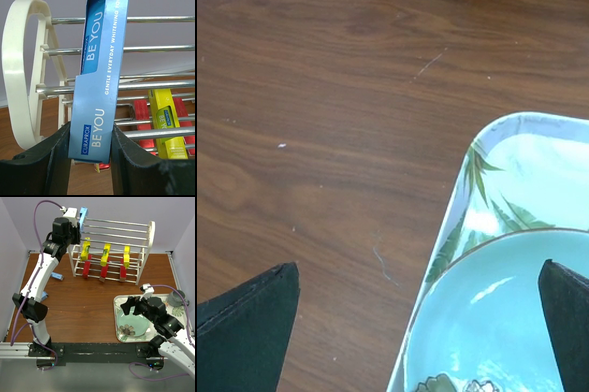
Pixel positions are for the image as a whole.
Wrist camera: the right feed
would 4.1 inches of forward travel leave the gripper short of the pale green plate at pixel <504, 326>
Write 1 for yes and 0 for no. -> 0
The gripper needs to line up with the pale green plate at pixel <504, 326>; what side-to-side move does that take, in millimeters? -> Close to 60 millimeters to the right.
